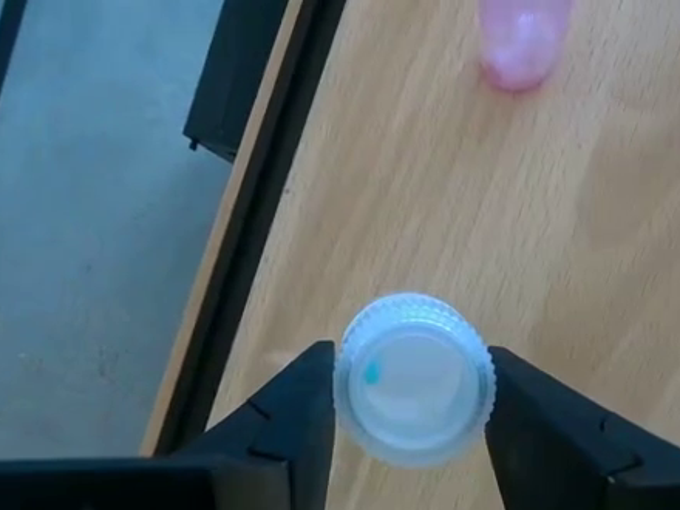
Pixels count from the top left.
Input: Could you tell me whether the white bottle would fit into a gap 2 centimetres wide?
Output: no
Input: Which is nearer to the camera, would you say: the white bottle or the shelf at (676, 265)?
Output: the white bottle
